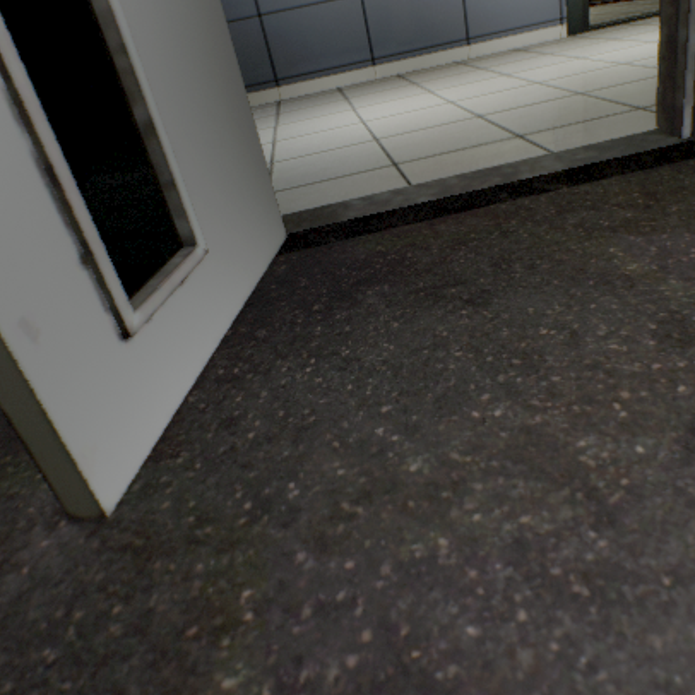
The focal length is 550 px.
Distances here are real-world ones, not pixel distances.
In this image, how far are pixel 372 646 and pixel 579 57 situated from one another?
3.79 metres

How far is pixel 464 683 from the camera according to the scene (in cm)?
54

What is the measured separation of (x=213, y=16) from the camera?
1.21m

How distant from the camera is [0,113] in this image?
2.13 feet

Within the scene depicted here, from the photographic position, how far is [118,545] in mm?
779

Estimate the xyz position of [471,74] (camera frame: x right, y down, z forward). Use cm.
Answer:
(86, -190, 356)

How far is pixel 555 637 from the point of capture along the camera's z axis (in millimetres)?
556

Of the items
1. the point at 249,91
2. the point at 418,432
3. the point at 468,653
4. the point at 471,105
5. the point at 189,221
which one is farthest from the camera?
the point at 249,91

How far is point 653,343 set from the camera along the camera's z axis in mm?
866

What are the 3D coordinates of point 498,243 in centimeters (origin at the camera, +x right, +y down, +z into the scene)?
(37, -25, 128)

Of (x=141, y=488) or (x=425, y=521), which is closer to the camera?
(x=425, y=521)

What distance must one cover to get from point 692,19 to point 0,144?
1771mm

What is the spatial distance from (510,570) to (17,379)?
609 mm

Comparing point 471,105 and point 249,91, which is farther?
point 249,91

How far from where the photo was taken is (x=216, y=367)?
1095 mm

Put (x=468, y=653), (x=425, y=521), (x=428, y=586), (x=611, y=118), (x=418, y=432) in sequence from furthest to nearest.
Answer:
(x=611, y=118) → (x=418, y=432) → (x=425, y=521) → (x=428, y=586) → (x=468, y=653)

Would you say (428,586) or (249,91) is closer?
(428,586)

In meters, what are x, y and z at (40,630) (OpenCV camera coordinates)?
(-0.35, 0.32, 0.70)

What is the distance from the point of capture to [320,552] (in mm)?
696

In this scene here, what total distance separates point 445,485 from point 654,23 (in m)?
4.85

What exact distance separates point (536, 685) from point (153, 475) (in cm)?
59

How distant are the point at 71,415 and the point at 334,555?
38cm

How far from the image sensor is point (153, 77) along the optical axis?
0.96m
